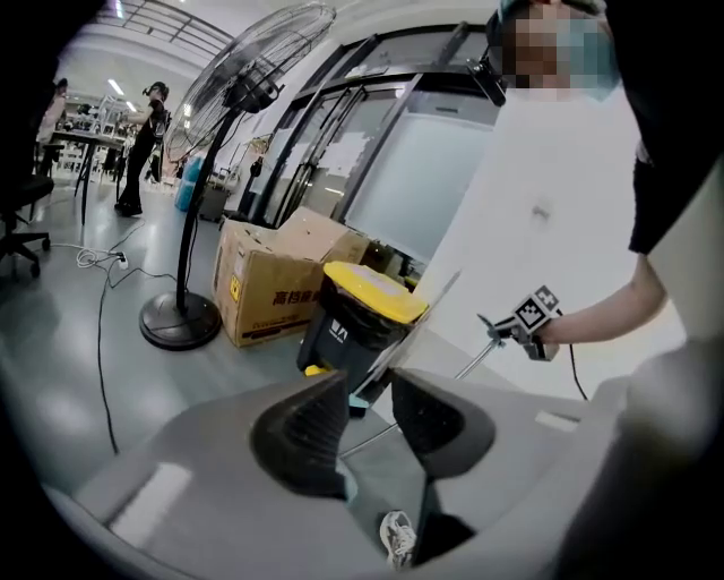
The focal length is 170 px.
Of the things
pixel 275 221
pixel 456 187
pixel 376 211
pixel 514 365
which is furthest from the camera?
pixel 275 221

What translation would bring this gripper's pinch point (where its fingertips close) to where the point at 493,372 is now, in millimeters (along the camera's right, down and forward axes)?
(446, 243, 369)

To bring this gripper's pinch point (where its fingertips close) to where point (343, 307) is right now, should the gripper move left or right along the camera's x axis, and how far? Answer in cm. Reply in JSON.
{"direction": "left", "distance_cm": 7.8}

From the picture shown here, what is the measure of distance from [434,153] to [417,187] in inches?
12.62

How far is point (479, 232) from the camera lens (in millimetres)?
665

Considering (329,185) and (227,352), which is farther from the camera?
(329,185)

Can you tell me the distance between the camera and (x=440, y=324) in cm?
75.7

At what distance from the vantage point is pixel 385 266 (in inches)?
58.45

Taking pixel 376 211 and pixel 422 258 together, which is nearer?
pixel 422 258

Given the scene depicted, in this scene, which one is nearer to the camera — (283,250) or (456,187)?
(283,250)

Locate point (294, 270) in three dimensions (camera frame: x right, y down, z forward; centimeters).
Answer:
(-31.3, -8.1, 72.6)

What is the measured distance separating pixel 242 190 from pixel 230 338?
273.8 cm

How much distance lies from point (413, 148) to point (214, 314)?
1750 millimetres

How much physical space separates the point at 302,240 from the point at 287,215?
3.599ft

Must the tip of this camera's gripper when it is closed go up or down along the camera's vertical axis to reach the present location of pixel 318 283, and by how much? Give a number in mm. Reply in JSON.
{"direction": "up", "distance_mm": 78}

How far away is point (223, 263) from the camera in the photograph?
0.670 meters

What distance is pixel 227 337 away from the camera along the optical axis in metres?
0.675

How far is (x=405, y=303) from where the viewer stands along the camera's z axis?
588 millimetres

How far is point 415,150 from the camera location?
1.107 metres

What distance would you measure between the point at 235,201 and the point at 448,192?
3.022 metres

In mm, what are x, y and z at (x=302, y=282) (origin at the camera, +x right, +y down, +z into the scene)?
(-304, -27, 806)

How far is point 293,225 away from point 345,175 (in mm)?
815

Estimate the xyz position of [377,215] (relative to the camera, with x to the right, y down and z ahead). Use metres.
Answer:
(0.100, -0.577, 1.292)

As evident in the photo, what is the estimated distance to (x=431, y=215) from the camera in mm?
1080

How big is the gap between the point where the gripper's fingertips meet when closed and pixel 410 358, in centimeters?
59.9

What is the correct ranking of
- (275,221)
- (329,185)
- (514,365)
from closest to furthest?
(514,365) → (329,185) → (275,221)

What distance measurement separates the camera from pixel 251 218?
7.015 feet
